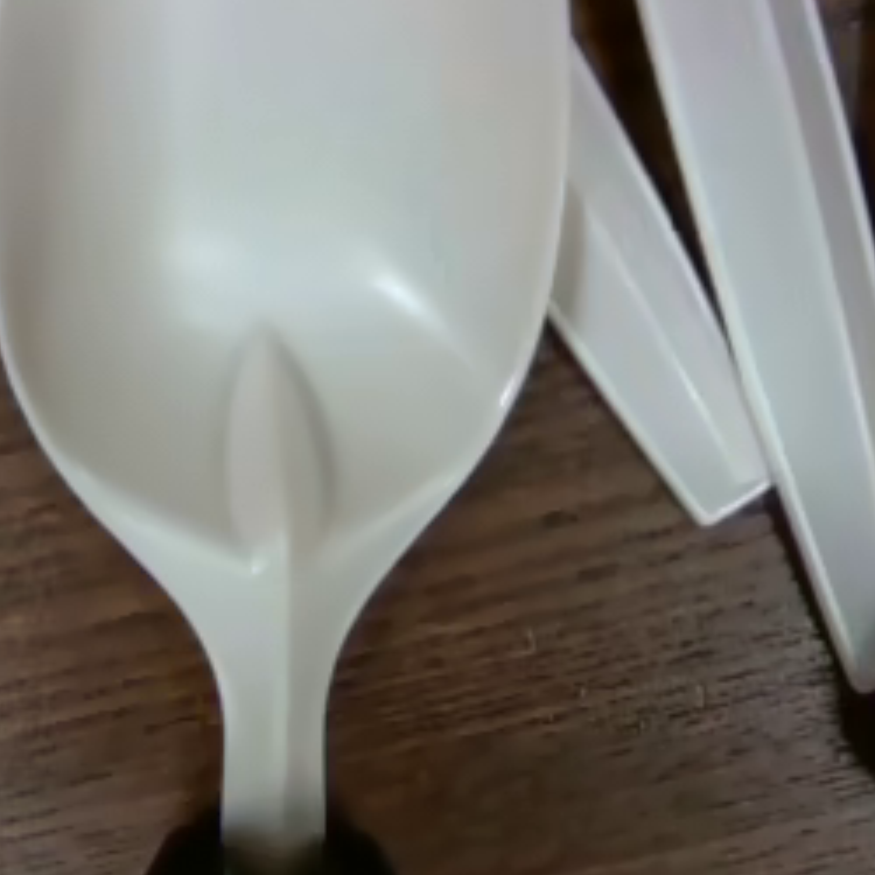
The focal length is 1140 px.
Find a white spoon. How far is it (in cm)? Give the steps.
Pixel: (274, 82)
Edges: (5, 351), (530, 351)
Size in pixels = 530 - 5 = 525 px
Actual size ≈ 3.6 cm
Depth = focal length * actual size / size in pixels = 1140 * 3.6 / 525 = 7.8 cm
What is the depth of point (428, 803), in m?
0.10
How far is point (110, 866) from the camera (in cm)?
9.7
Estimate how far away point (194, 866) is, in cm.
8.4
